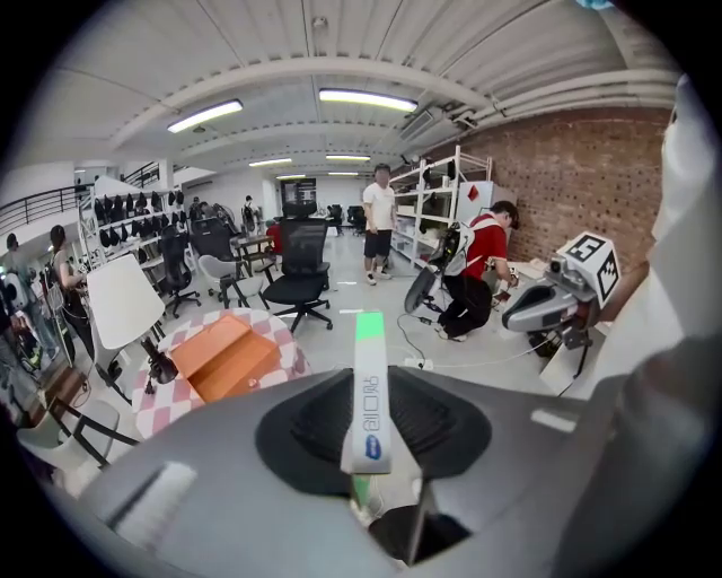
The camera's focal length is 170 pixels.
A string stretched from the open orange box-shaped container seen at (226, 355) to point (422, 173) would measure three hundred nineteen centimetres.
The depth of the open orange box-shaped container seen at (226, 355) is thirty-nine centimetres.
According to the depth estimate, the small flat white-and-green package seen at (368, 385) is eleven centimetres from the camera.
